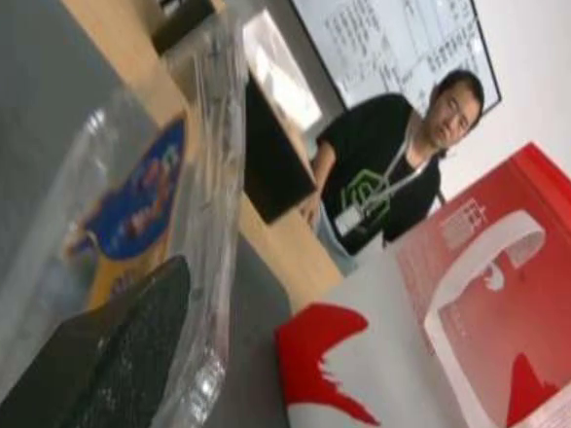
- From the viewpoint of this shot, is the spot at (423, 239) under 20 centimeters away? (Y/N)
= N
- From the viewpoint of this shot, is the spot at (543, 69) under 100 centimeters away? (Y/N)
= N
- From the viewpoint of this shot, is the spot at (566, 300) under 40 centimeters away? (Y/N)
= Y
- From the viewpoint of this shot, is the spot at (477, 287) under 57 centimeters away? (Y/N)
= Y
